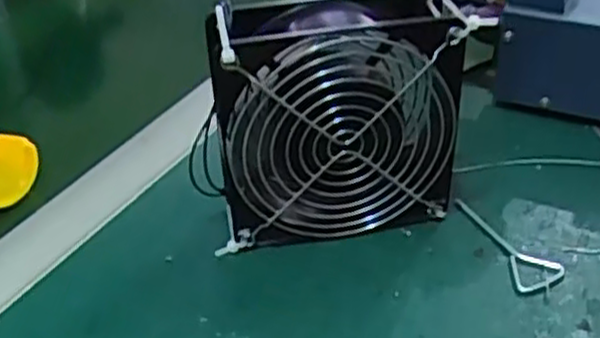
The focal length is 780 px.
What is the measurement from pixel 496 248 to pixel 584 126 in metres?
0.131

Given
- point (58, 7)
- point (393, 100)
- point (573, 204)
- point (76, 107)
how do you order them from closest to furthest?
point (393, 100) → point (573, 204) → point (58, 7) → point (76, 107)

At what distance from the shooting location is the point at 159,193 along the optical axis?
1.506ft

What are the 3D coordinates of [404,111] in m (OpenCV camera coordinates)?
(0.053, -0.029, 0.393)

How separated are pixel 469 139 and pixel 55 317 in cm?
27.0

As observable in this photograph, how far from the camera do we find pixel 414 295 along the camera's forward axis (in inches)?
15.35

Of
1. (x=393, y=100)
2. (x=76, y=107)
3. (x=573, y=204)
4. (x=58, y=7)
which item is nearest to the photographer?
(x=393, y=100)

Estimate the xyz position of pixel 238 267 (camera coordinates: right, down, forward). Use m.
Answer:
(-0.032, 0.052, 0.411)

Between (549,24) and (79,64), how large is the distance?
140.0 cm

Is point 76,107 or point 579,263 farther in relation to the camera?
point 76,107

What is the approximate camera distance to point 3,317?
0.384 meters

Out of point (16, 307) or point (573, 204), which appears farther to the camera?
point (573, 204)

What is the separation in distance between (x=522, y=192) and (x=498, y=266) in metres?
0.062

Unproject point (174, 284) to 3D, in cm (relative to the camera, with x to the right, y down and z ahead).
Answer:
(-6.5, 6.0, 40.1)

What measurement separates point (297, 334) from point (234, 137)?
3.91 inches

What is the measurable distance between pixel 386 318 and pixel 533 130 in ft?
0.598

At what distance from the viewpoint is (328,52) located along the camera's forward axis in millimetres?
362

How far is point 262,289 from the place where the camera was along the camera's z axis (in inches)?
15.57

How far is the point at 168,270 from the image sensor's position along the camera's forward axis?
0.410 metres

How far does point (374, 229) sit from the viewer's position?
42.3cm

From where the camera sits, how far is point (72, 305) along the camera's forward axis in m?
0.390

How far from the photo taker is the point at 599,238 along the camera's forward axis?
1.352 ft

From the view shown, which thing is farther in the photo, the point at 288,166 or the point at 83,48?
the point at 83,48
